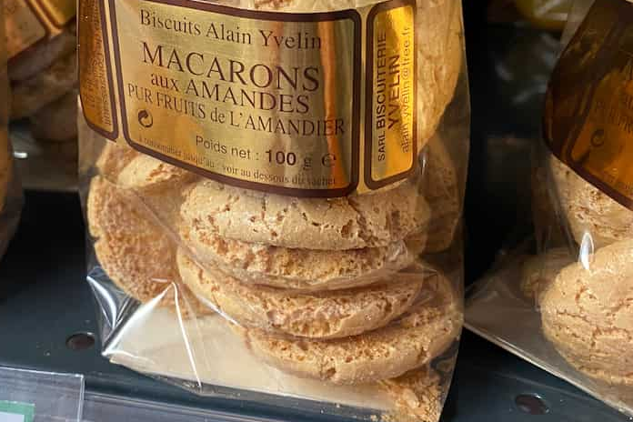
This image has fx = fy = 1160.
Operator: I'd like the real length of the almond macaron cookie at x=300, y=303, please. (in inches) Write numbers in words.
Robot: two inches
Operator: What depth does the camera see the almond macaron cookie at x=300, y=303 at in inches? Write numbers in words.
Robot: eleven inches
